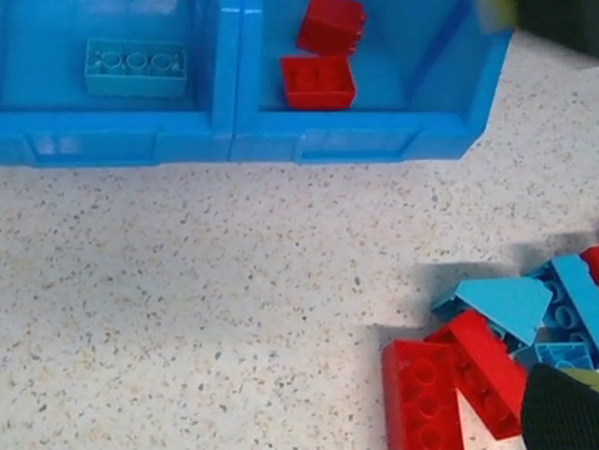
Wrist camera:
Filling the blank in 'the red lego located at (x=422, y=410) is to the ___ of the blue brick located at (x=580, y=317)', which word makes it true, left or right?
Left

After a horizontal flip of the image, would the red lego located at (x=422, y=410) sit on the left side of the blue brick located at (x=580, y=317)?
No

